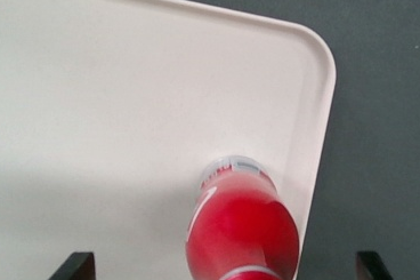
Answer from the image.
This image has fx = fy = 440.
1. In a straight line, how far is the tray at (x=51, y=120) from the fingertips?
0.185 meters
